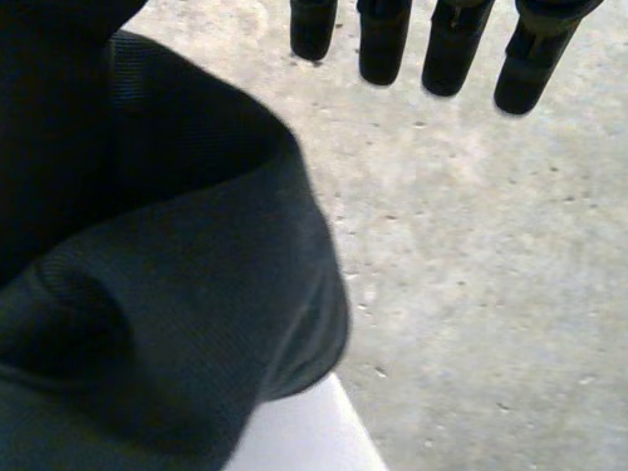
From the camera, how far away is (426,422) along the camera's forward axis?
57.7 cm

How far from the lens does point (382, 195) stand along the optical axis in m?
0.516

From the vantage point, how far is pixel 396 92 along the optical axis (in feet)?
1.639

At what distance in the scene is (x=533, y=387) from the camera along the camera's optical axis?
23.52 inches

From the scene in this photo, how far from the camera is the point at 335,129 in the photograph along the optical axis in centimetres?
49.4

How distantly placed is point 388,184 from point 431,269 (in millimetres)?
106

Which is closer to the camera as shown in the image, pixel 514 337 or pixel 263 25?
pixel 263 25

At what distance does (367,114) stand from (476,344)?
288 mm

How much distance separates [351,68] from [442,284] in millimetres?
247

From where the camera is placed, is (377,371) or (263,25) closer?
(263,25)

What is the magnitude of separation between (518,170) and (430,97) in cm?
12.7

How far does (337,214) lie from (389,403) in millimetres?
230

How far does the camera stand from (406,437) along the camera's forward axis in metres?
0.576

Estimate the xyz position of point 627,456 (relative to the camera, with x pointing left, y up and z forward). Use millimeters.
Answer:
(-408, -288, 646)

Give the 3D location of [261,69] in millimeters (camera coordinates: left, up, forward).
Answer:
(49, 156, 470)

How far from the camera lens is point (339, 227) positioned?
0.513 m

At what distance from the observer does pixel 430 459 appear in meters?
0.589

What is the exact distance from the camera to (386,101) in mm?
499

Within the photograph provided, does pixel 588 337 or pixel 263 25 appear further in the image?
pixel 588 337

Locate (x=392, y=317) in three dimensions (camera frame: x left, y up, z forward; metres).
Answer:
(-0.085, -0.089, 0.543)

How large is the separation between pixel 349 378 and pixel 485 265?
19.5cm
